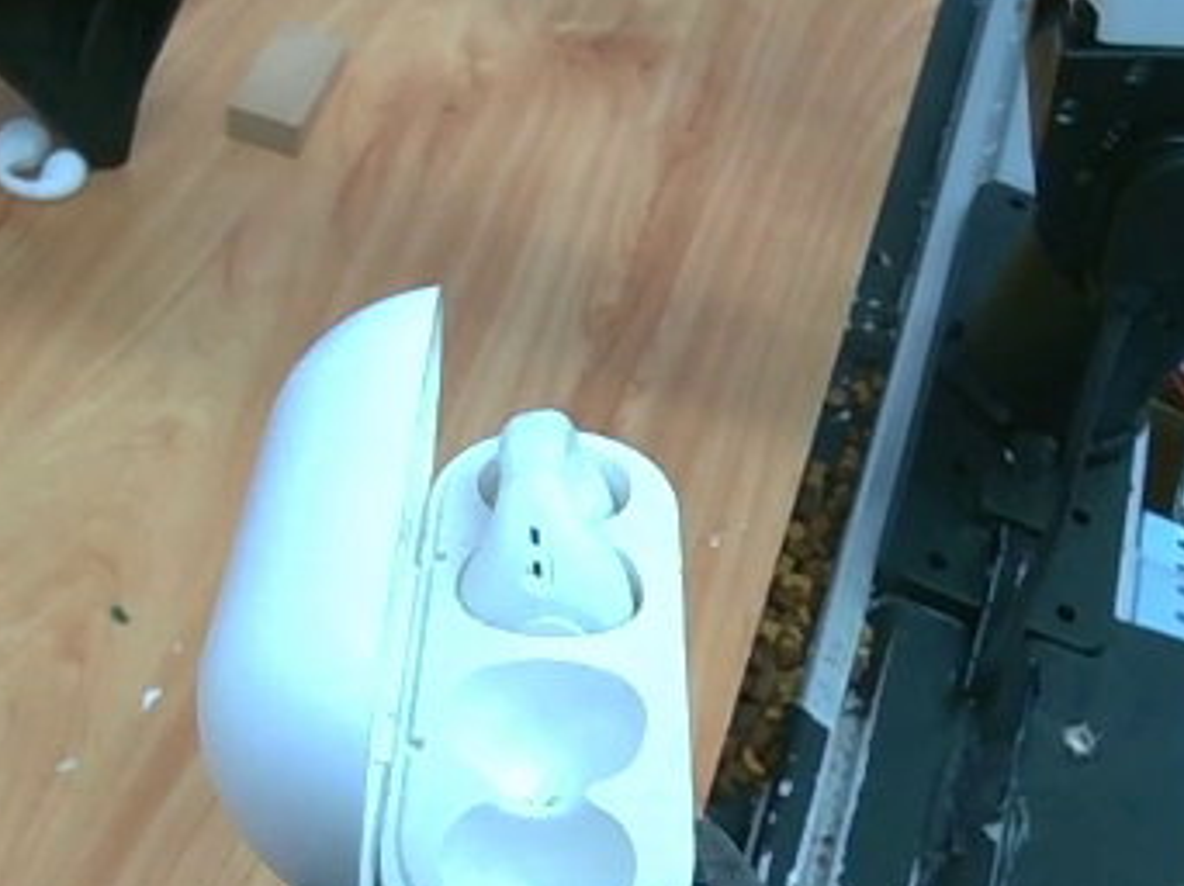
**Question:** Would panning the wrist camera slightly right bring the lid nearer the image centre? Answer in JSON.
**Answer:** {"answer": "no"}

**Question:** After a pan to centre the lid that stops halfway, on which side of centre does the lid remain, left or right? Answer in JSON.
**Answer:** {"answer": "left"}

